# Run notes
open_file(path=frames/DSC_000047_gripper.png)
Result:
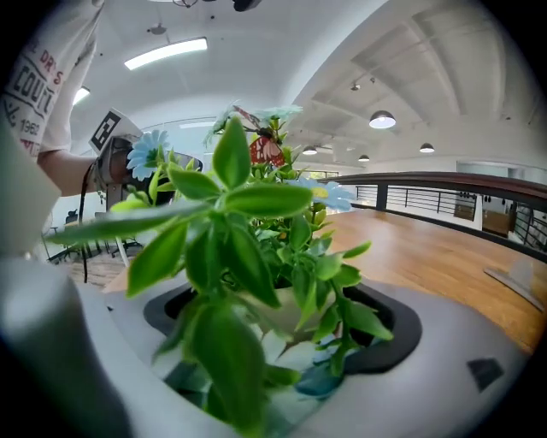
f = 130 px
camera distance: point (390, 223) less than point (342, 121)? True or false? true
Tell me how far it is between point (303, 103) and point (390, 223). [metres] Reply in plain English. Between point (303, 103) and point (390, 223), the distance is 1.93m.
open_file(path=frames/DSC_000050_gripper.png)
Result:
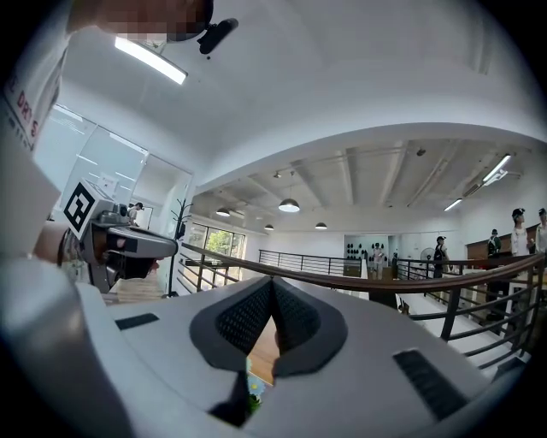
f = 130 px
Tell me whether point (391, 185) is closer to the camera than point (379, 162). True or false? false
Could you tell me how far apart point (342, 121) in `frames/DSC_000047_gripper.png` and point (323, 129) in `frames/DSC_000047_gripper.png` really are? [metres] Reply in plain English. distance from point (342, 121) in `frames/DSC_000047_gripper.png` to point (323, 129) in `frames/DSC_000047_gripper.png` is roughly 0.82m
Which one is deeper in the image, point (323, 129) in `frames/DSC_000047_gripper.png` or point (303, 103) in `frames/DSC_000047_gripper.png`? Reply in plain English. Of point (303, 103) in `frames/DSC_000047_gripper.png` and point (323, 129) in `frames/DSC_000047_gripper.png`, the more distant from the viewpoint is point (323, 129) in `frames/DSC_000047_gripper.png`.
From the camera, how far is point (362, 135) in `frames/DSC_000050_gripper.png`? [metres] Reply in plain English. Point (362, 135) in `frames/DSC_000050_gripper.png` lies at roughly 0.90m from the camera.
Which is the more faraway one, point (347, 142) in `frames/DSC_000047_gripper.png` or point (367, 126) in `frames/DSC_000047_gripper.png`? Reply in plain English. In terms of distance to the camera, between point (347, 142) in `frames/DSC_000047_gripper.png` and point (367, 126) in `frames/DSC_000047_gripper.png` the larger belongs to point (347, 142) in `frames/DSC_000047_gripper.png`.
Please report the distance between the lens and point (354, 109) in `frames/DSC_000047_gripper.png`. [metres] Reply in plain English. Seen from the camera, point (354, 109) in `frames/DSC_000047_gripper.png` lies at a depth of 3.03m.
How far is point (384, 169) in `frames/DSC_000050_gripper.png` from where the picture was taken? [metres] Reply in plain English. The distance between the lens and point (384, 169) in `frames/DSC_000050_gripper.png` is 3.17m.
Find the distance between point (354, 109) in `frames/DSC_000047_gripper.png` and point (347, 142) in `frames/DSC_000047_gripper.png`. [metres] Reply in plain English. A string stretched from point (354, 109) in `frames/DSC_000047_gripper.png` to point (347, 142) in `frames/DSC_000047_gripper.png` would measure 1.90m.
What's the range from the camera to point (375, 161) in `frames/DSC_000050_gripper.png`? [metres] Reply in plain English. In camera coordinates, point (375, 161) in `frames/DSC_000050_gripper.png` has a depth of 2.97m.
